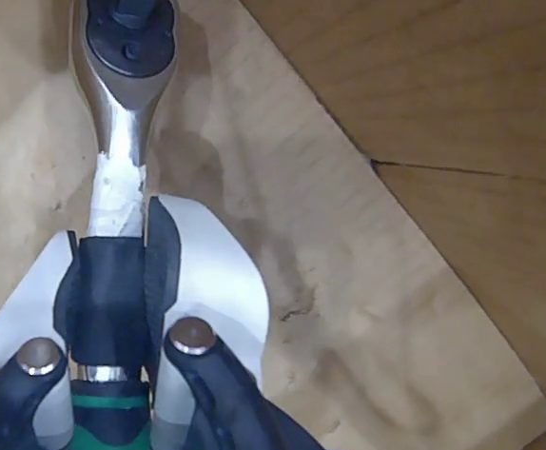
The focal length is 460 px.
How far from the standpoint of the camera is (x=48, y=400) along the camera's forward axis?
0.245ft

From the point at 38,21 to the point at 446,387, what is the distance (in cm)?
21.6

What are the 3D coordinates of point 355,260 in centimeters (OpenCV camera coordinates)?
(3.0, 1.4, 19.3)

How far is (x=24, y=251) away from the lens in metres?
0.167

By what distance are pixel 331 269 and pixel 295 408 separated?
0.061 m

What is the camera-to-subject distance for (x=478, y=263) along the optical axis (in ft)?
0.582

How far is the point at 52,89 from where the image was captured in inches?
6.16

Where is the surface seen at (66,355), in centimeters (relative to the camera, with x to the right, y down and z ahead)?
(-3.7, 2.5, 7.9)

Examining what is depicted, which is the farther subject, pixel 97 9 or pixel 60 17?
pixel 60 17

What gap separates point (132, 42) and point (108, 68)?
10mm

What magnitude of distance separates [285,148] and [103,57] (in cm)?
8.5

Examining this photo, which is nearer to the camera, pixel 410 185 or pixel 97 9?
pixel 97 9

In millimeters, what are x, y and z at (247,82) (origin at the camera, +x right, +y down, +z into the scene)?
(-9, -51, 170)

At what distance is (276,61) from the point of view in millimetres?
170

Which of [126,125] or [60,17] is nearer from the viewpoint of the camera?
[126,125]

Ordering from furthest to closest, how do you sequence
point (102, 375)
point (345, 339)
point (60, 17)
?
1. point (345, 339)
2. point (60, 17)
3. point (102, 375)

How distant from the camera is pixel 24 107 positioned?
0.155m

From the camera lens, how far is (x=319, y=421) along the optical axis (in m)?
0.207

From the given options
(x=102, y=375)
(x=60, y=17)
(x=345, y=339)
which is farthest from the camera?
(x=345, y=339)

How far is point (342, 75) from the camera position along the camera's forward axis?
0.149 metres

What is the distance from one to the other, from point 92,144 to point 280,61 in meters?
0.075

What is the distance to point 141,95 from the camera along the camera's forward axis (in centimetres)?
11.2

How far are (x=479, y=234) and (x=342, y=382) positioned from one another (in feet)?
0.271
